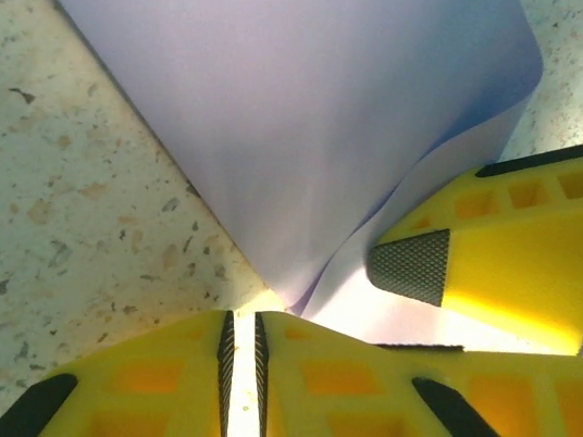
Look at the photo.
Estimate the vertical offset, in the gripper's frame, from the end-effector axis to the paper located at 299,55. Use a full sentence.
In the wrist view, the vertical jog that puts the tool tip in line with the paper is 56 mm up.
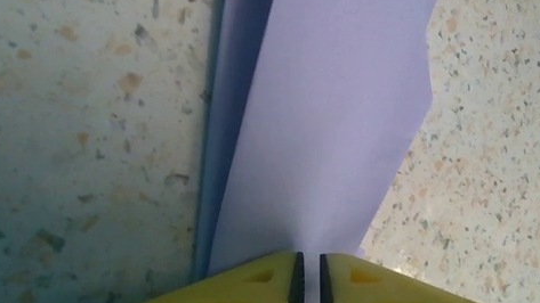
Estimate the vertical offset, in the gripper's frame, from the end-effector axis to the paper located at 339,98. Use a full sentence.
In the wrist view, the vertical jog that puts the tool tip in line with the paper located at 339,98 is 29 mm up.
